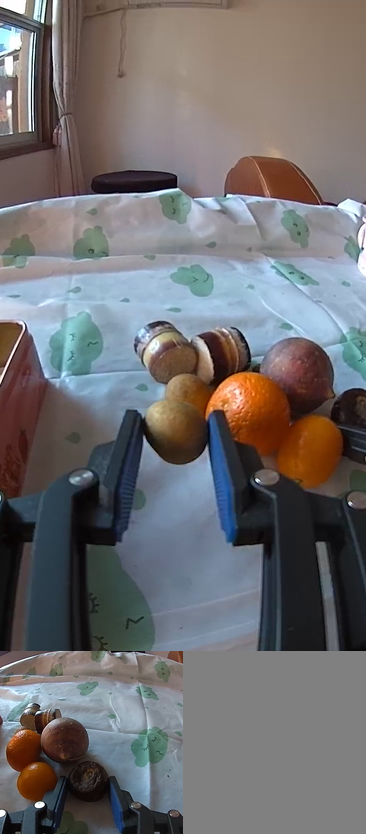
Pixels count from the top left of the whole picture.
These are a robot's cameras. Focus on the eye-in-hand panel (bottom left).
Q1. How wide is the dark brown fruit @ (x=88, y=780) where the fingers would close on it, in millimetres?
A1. Just about 34 millimetres.

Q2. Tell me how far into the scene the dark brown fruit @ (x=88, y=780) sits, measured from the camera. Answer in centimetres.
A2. About 10.8 centimetres.

